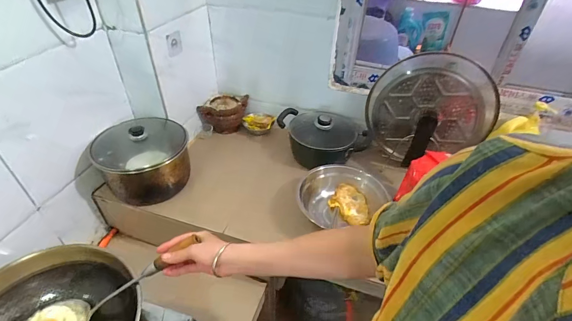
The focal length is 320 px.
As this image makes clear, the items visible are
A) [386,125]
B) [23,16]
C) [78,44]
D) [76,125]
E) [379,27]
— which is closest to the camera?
[23,16]

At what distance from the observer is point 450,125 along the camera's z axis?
2.845 ft

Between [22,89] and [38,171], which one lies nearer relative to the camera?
[22,89]

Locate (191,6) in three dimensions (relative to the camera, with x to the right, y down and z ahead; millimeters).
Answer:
(-342, -558, 1153)

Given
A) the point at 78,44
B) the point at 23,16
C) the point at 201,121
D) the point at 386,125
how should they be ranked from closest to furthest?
the point at 23,16, the point at 78,44, the point at 386,125, the point at 201,121

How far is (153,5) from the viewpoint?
113.1 cm

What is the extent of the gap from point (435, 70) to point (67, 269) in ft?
3.117

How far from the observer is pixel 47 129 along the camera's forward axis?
0.717 metres

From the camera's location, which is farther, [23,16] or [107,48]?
[107,48]

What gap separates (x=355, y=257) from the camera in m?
0.486

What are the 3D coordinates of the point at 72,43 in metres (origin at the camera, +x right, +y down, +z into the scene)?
(-0.466, -0.256, 0.699)

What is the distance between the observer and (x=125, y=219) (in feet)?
3.005

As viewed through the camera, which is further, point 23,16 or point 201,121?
point 201,121

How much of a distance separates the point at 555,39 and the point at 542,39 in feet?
0.097

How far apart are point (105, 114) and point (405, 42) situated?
1.523 m

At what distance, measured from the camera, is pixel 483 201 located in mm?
227

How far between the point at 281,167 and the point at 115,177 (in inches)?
18.25

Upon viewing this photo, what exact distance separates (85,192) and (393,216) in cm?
82.3

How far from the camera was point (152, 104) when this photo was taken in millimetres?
902

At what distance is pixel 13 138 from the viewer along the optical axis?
653mm

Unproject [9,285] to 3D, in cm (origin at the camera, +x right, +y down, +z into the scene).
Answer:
(-48.9, 22.1, 56.4)

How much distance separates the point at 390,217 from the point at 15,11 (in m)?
0.741

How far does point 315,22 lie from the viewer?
3.142 ft
